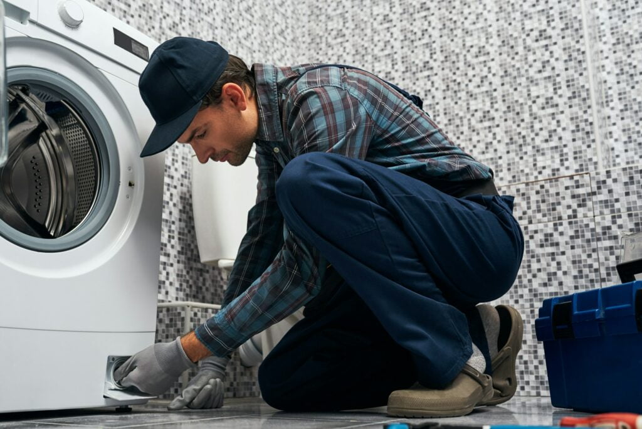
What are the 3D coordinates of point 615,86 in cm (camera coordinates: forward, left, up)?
(237, -111, 48)

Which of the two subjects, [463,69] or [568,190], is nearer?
[568,190]

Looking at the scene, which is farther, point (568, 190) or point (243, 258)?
point (568, 190)

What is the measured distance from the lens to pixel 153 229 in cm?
150

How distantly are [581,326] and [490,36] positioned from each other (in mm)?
1493

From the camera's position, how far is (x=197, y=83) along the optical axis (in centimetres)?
130

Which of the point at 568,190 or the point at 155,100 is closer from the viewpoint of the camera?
the point at 155,100

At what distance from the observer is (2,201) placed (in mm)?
1242

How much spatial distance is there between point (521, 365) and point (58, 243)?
1.35m

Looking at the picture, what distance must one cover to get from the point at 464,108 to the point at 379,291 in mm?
1419

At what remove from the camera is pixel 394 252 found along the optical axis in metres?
1.15

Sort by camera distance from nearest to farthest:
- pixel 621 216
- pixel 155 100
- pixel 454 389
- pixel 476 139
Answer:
pixel 454 389 → pixel 155 100 → pixel 621 216 → pixel 476 139

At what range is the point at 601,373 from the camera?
3.85 feet

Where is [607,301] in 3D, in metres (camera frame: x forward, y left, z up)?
(1.16, -0.53, -0.16)

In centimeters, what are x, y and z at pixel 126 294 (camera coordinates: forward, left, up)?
(141, 44, -18)

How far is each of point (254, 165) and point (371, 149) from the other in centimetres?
76

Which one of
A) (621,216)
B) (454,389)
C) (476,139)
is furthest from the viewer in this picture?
(476,139)

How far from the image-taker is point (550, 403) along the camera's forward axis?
151 cm

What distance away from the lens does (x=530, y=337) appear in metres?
1.88

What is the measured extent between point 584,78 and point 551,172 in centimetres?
35

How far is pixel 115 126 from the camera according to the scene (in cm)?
145

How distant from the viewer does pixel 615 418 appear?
24.5 inches

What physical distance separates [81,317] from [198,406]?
326 mm
